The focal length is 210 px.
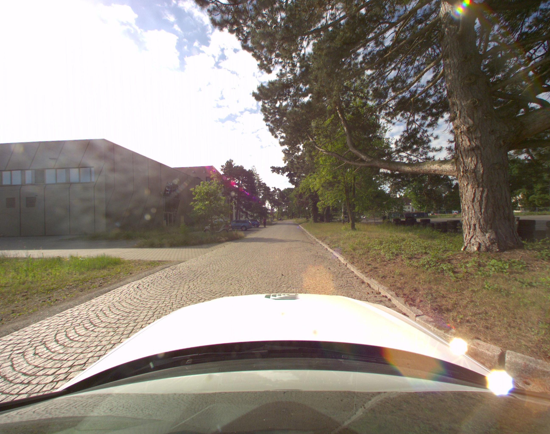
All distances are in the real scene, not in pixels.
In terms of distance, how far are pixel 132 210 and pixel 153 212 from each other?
3.90 meters

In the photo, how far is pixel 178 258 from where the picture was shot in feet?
27.5

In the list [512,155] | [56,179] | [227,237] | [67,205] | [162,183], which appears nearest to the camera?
[512,155]

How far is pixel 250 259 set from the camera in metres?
7.75

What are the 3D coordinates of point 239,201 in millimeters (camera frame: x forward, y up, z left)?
(54126, 3687, 10248)

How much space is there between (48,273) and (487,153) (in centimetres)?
1231

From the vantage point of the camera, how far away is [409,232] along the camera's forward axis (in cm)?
1190

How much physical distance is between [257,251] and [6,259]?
9.61 m

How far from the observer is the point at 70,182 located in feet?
71.7

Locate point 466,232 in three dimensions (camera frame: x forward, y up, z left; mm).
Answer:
(5270, -430, -4811)

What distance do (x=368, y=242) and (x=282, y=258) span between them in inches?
155

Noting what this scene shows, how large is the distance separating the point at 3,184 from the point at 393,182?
127 feet

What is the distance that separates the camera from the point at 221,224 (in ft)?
60.0

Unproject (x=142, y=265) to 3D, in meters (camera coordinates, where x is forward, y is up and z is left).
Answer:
(7.42, -1.78, 4.92)

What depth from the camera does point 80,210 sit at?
71.0ft

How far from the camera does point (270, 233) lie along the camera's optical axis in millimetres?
20987

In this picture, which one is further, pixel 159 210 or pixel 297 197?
pixel 297 197

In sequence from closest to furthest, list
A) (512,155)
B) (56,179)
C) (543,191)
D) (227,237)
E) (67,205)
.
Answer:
(512,155)
(227,237)
(67,205)
(56,179)
(543,191)

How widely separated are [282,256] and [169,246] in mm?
7712

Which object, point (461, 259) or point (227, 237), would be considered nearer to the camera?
point (461, 259)

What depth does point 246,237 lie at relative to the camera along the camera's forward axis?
1778cm

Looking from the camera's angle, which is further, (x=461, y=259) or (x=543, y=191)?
(x=543, y=191)

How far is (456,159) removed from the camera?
545cm
